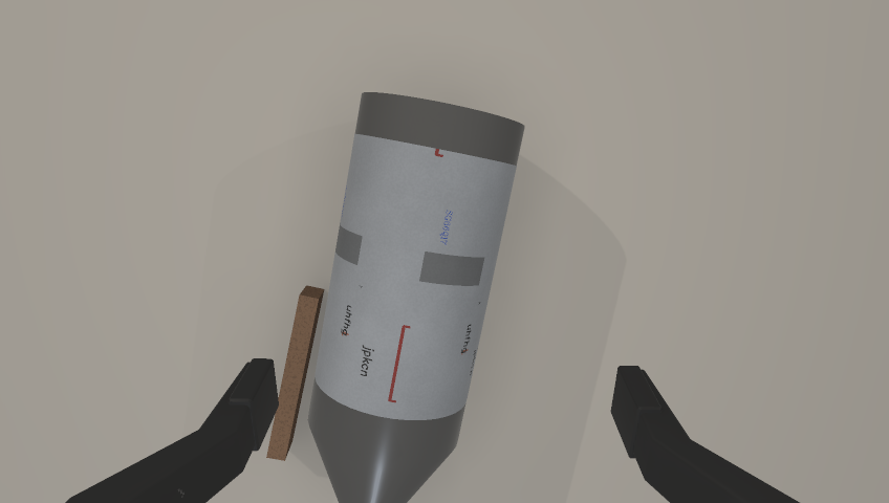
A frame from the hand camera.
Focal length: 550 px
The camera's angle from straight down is 11°.
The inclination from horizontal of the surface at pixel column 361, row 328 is 31°.
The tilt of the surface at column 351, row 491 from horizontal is 35°.
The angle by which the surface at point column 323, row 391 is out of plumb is 33°.
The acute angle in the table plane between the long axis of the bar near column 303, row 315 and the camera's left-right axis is 77°.
